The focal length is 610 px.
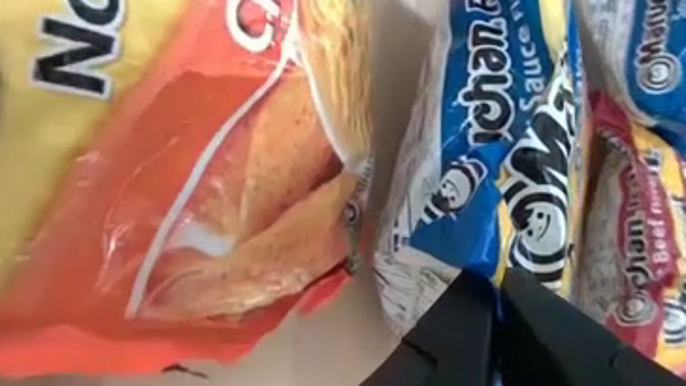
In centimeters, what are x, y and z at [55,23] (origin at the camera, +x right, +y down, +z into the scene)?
(-3.4, -2.0, 7.8)

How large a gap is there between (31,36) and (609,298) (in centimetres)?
20.7

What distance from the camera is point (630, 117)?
227mm

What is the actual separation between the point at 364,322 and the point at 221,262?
0.069 m

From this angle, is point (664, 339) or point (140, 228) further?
point (664, 339)

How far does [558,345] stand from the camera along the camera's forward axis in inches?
2.82

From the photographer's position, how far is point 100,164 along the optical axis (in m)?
0.083

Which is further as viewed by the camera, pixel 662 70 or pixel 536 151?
pixel 662 70

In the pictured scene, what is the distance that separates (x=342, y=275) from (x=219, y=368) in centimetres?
3.1

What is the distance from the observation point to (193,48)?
9.2cm

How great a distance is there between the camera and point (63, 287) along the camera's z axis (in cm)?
8.3

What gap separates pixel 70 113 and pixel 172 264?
2.6 cm

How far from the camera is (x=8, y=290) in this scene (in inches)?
3.05

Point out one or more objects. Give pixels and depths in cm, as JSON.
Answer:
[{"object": "orange chicken packet", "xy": [76, 91], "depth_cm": 8.0}, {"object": "blue-and-yellow packet", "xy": [477, 128], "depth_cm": 12.0}, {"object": "red beef packet", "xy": [656, 253], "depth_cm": 20.9}]

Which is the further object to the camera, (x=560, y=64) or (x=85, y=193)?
(x=560, y=64)

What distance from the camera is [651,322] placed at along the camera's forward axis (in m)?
0.204

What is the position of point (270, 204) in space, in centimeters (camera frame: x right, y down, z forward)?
(-1.2, 0.2, 10.5)

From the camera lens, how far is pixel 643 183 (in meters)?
0.217
